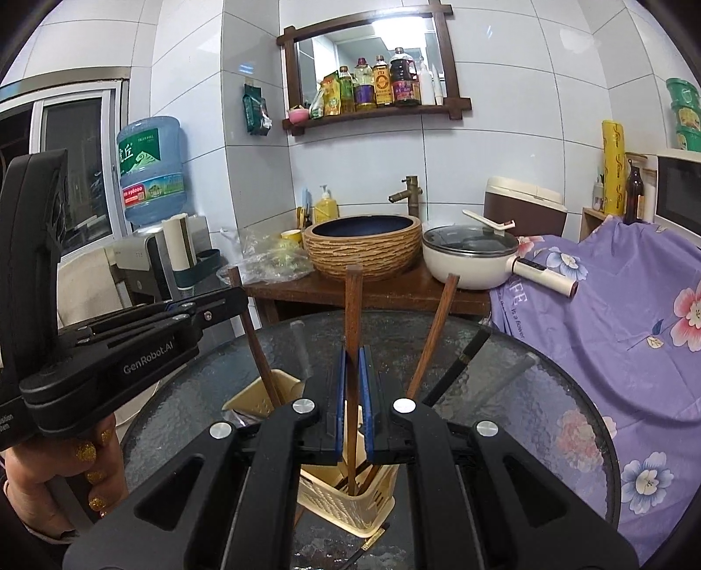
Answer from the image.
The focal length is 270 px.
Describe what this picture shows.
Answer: A hand-held black gripper reaches toward a wooden stick in a cream plastic holder on a round glass table, with a basin, a lidded pan, a mirror with bottles on its shelf and a purple floral cloth behind it.
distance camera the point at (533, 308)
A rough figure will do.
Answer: approximately 55 cm
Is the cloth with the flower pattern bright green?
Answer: No, it's purple.
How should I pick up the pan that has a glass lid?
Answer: Grip it firmly by its long side handle and keep it level so the lid doesn't slide off.
